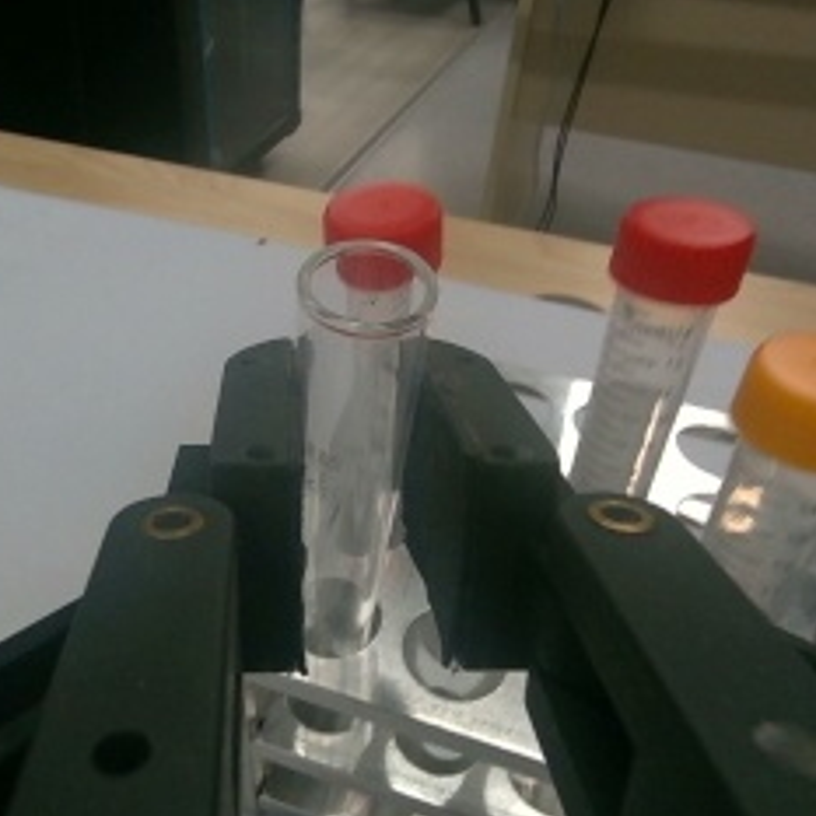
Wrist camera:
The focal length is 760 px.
Query: If a hook dragged the red cap at (681, 250) horizontally until it reached the nearer side edge of the picture, would it move right or left?
[A] right
[B] left
Result: A
Query: Is a small leftward camera yaw a good way to centre the red cap at (681, 250)?
[A] yes
[B] no
Result: B
